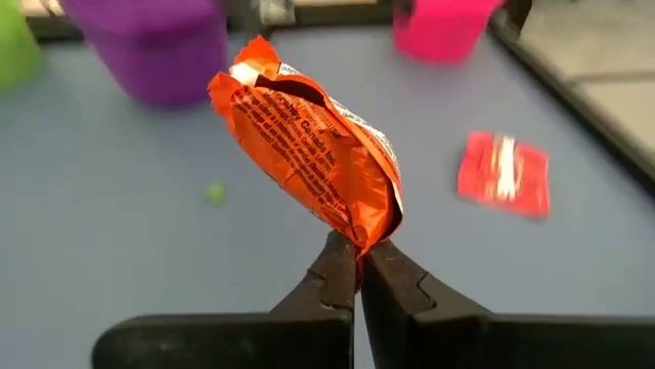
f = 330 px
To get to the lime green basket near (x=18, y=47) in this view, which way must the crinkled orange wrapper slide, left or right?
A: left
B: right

A

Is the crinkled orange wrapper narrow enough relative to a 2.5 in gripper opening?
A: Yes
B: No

A

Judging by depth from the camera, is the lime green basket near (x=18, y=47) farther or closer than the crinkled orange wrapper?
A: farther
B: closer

A

